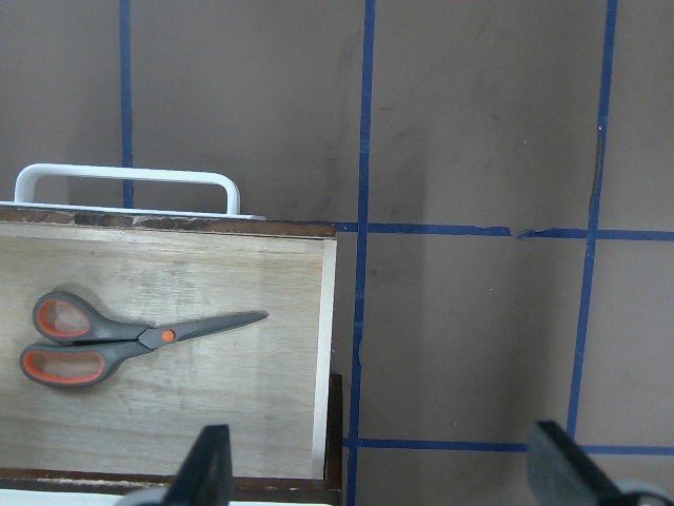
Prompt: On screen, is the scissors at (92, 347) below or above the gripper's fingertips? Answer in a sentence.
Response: The scissors at (92, 347) appears above the gripper's fingertips in the picture.

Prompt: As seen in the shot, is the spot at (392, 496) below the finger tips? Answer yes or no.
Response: Yes.

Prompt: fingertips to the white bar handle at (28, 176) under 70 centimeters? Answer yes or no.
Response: Yes.

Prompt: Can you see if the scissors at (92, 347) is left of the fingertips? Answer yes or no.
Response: Yes.

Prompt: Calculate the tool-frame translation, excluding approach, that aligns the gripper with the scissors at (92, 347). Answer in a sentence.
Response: To line the gripper up with the scissors at (92, 347) in its own frame, it should move 20.8 centimeters left and 3.6 centimeters down.

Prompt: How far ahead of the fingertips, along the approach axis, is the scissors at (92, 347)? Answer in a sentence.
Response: The approach depth from the fingertips to the scissors at (92, 347) is about 22.2 centimeters.

